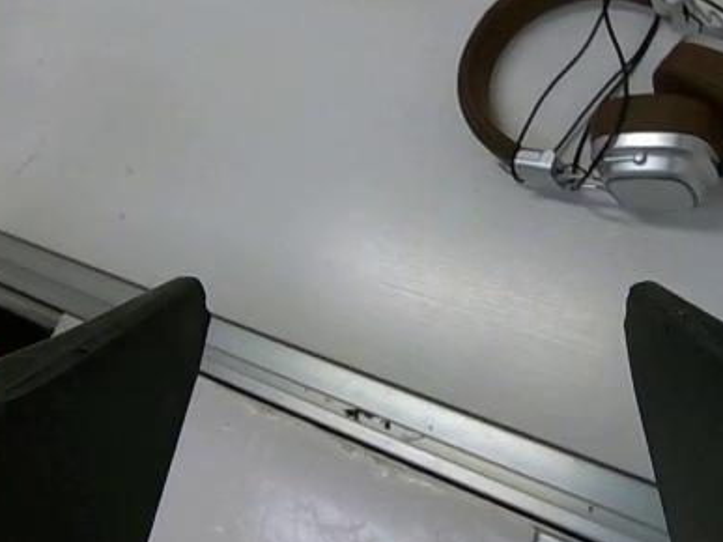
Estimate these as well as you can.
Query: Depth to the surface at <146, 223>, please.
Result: 61.0 cm
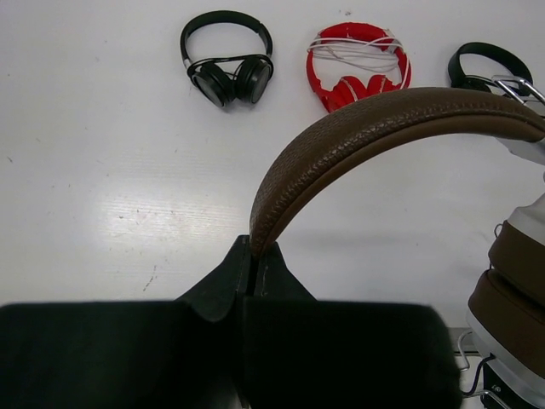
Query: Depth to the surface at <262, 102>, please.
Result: 55.6 cm
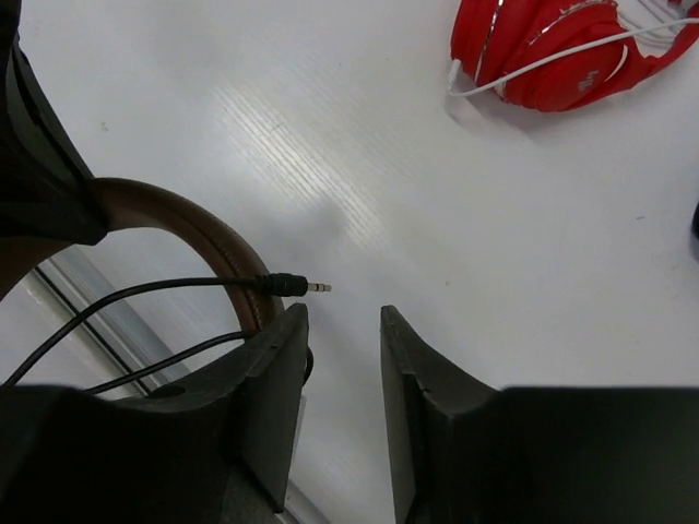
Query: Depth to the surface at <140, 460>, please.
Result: 4.2 cm
